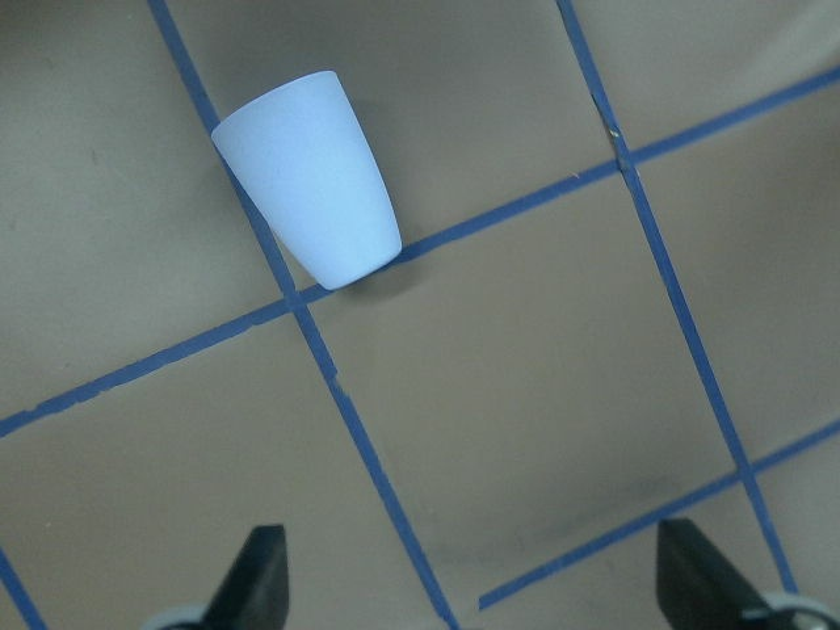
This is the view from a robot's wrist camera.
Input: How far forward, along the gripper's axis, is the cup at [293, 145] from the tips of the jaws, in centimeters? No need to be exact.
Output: 17 cm
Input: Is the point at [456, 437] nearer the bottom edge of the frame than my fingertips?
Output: no
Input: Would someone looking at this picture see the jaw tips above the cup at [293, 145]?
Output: no
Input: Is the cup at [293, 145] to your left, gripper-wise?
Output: yes
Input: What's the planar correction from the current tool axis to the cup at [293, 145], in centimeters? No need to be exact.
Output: 8 cm to the left / 13 cm up
